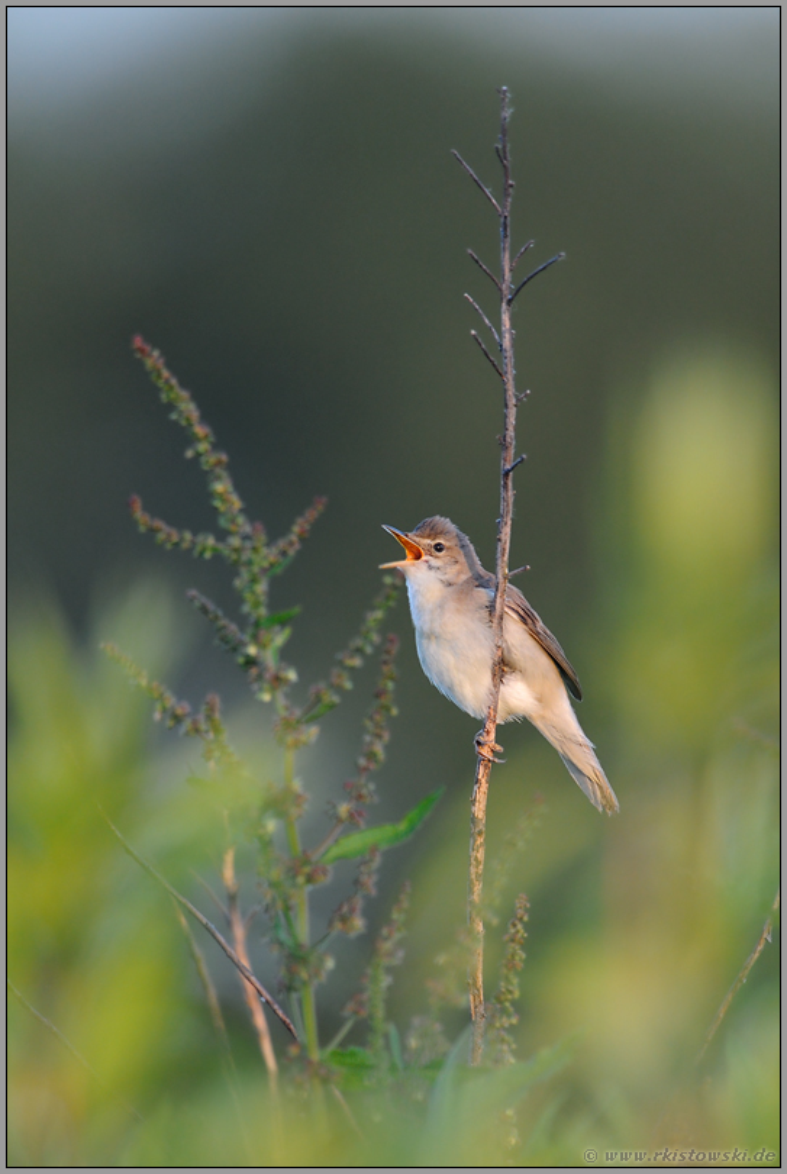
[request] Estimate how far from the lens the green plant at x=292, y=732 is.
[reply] The picture puts the green plant at x=292, y=732 at a depth of 50cm.
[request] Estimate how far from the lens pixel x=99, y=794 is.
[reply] The picture puts pixel x=99, y=794 at a depth of 46cm.
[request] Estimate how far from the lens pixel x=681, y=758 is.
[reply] The picture puts pixel x=681, y=758 at a depth of 49cm.
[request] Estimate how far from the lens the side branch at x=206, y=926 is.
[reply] The picture puts the side branch at x=206, y=926 at a depth of 51cm.
